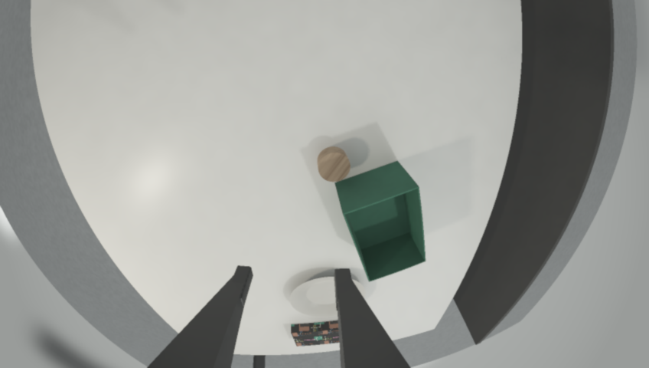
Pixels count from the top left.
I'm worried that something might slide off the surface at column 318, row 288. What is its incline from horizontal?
Approximately 1 degree.
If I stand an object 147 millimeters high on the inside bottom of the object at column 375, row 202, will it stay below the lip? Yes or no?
No.
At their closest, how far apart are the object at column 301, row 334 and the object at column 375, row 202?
Approximately 256 millimeters.
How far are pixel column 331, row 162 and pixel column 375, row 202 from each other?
Approximately 72 millimeters.
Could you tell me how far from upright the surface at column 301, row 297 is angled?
Approximately 65 degrees.
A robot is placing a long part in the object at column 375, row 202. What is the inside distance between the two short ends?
Approximately 140 millimeters.
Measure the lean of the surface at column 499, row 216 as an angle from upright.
Approximately 0 degrees.
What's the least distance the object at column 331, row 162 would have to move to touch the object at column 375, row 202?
Approximately 12 millimeters.
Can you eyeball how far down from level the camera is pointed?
Approximately 60 degrees.
